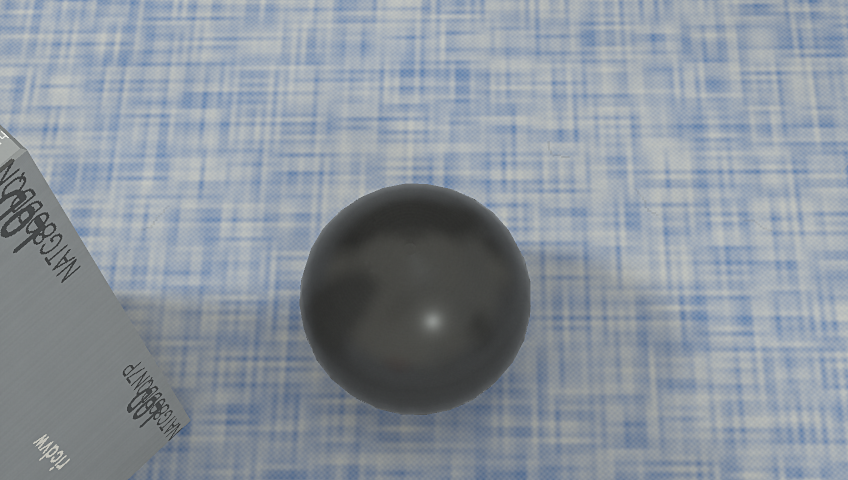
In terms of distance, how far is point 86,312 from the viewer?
327 millimetres

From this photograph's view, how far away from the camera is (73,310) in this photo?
32.2cm

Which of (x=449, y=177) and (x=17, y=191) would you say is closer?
(x=17, y=191)

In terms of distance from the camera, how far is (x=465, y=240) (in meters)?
0.372

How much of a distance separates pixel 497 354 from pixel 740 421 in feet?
0.280

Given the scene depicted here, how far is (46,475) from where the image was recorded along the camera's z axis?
368 millimetres

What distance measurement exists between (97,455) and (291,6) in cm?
18.0

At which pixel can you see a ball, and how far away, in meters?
(415, 299), 0.364 meters

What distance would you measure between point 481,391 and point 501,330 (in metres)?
0.022

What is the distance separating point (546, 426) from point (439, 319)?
69mm

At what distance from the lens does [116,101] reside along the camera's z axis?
47.0 centimetres

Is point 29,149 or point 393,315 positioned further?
point 29,149

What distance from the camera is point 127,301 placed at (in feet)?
1.435

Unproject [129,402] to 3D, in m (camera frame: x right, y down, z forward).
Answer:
(-0.081, 0.045, 0.377)

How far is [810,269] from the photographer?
433mm

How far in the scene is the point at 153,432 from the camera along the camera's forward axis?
1.322 ft

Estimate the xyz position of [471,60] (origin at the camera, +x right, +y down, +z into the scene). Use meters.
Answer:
(0.016, -0.062, 0.472)

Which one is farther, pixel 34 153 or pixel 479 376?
pixel 34 153
